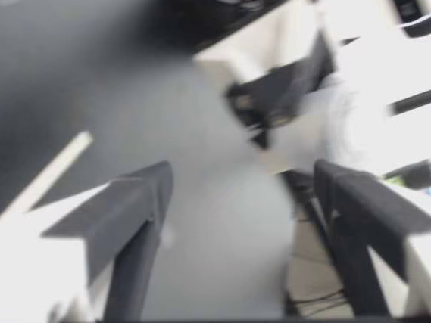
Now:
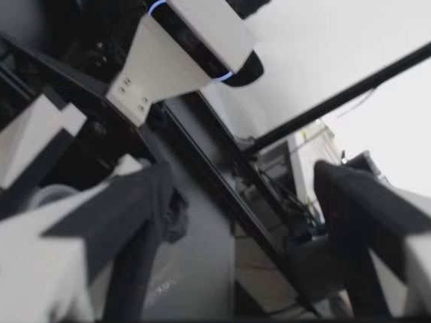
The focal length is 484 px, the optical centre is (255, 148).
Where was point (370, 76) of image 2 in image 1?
out of view
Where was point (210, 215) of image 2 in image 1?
[275, 193]
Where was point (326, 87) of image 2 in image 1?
[407, 86]
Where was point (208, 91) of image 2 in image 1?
hidden
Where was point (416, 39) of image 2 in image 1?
out of view
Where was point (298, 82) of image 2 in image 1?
[379, 77]
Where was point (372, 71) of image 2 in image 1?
out of view
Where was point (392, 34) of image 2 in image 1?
out of view
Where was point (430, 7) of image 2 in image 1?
out of view
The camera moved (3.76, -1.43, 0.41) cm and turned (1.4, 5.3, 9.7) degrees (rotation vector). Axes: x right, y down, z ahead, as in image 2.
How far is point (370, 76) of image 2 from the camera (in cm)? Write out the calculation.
Same point in image 1: out of view, so can't triangulate
Depth by eye: about 80.3 cm
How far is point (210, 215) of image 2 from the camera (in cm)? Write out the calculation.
Same point in image 1: (275, 193)
Lens distortion: small
Without the rotation = (275, 193) rotated by (-1.4, -5.3, -9.7) degrees = (239, 205)
Disparity in x = 239 - 210 = 29 px
Pixels from centre = 239 - 255 = -16 px
Depth = (focal length * move right - pixels from centre * move ahead) / disparity = (484 * 3.76 - (-16) * 0.41) / 29 = (1819.84 - (-6.56)) / 29 = 1826.4 / 29 = 63.0 cm
